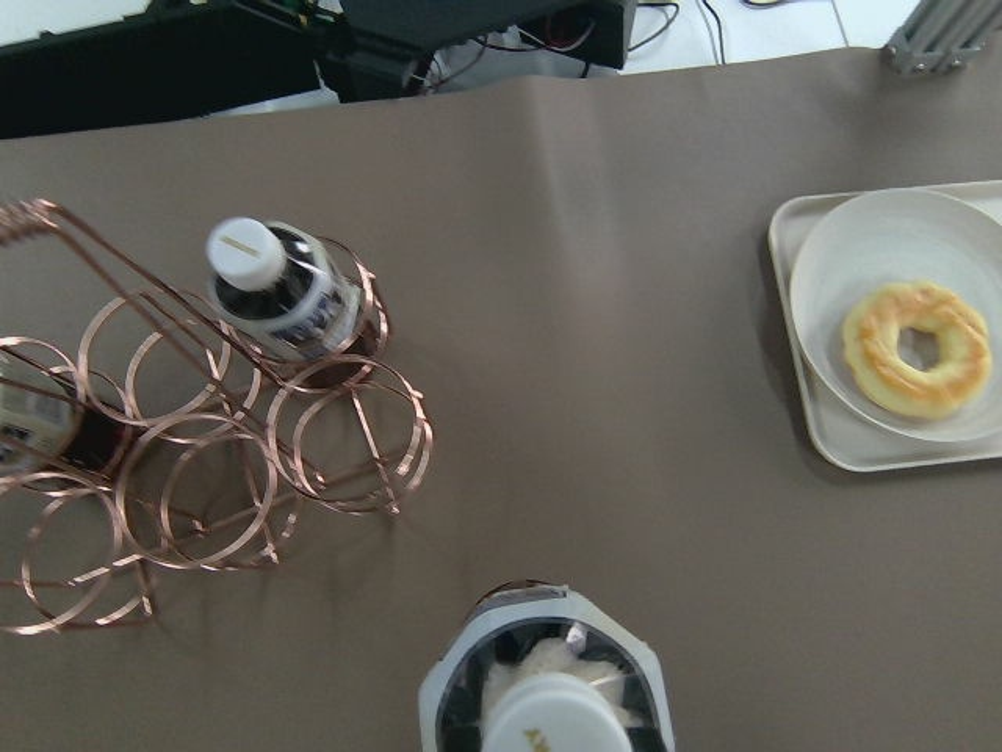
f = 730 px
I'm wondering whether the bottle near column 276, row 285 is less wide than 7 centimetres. Yes
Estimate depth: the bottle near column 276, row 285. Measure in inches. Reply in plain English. The bottle near column 276, row 285 has a depth from the camera of 13.7 inches.
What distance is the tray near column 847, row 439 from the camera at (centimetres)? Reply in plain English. The range from the camera to the tray near column 847, row 439 is 52.7 centimetres.
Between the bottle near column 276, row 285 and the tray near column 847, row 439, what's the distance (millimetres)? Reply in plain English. Going straight from the bottle near column 276, row 285 to the tray near column 847, row 439 covers 410 millimetres.
